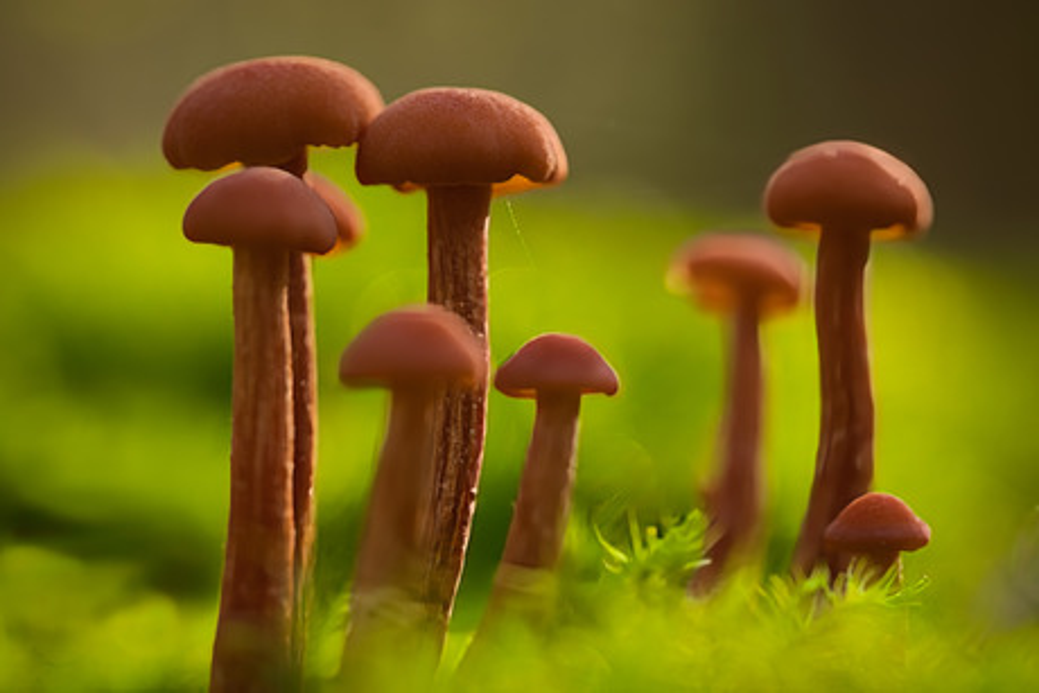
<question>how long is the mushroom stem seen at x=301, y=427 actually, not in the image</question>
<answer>Approximately 5.2 cm.</answer>
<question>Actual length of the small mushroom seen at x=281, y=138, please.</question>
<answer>Estimated 5.6 cm.</answer>
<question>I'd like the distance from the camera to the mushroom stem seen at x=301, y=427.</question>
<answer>Around 18.3 cm.</answer>
